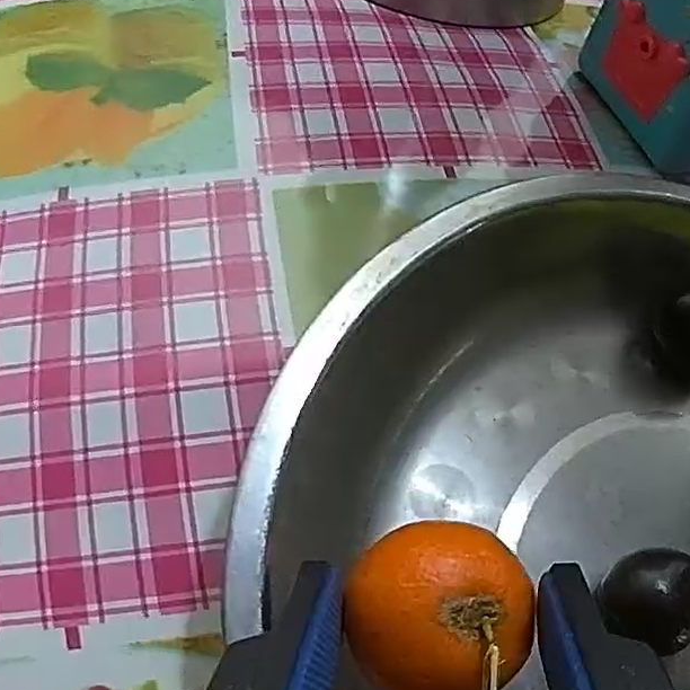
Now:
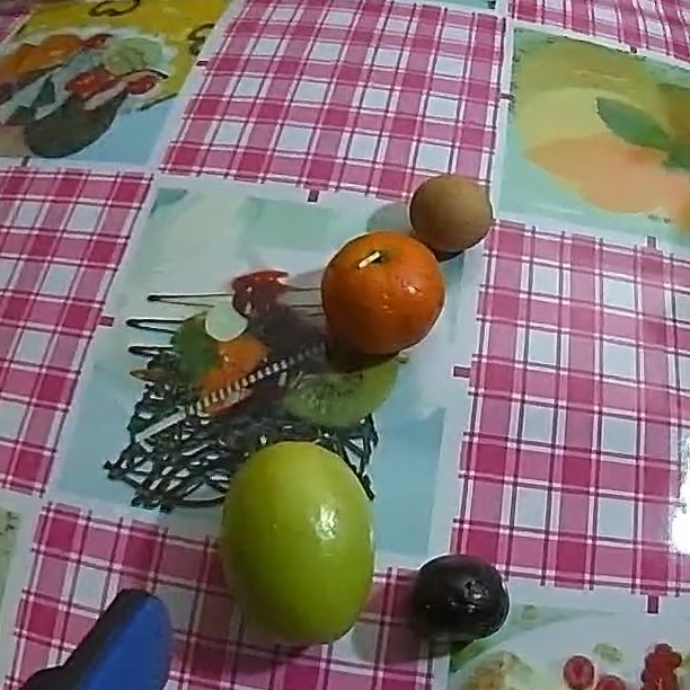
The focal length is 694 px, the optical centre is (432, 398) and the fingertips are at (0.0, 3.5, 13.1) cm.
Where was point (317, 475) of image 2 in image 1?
out of view
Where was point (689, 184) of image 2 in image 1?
[122, 111]
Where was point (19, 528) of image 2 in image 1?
out of view
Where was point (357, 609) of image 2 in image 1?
out of view
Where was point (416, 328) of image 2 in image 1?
out of view
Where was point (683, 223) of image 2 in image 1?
[107, 158]
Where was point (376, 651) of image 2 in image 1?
out of view
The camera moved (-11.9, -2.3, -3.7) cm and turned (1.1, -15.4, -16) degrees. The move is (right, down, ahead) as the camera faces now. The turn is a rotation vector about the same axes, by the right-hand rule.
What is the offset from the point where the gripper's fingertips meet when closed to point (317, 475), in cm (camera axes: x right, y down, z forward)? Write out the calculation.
Same point in image 1: out of view, so can't triangulate
Depth ≈ 16.2 cm
Right of the camera = (x − centre x) × depth ÷ focal length = (317 − 432) × 16.2 ÷ 694 = -2.7 cm
Down from the camera = (y − centre y) × depth ÷ focal length = (475 − 398) × 16.2 ÷ 694 = 1.8 cm
From the fingertips = (right, down, depth) − fingertips = (-2.7, 1.8, 16.2) − (0.0, 3.5, 13.1) = (-2.7, -1.7, 3.1) cm
Between the fingers? no
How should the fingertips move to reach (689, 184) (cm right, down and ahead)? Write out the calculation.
Same point in image 1: (122, 111)
Lens distortion: too large to triangulate
Depth ≈ 25.4 cm
Right of the camera ≈ 10.2 cm
Down from the camera ≈ -8.6 cm
From the fingertips = (right, down, depth) − fingertips = (10.2, -8.6, 25.4) − (0.0, 3.5, 13.1) = (10.2, -12.1, 12.3) cm
Between the fingers? no
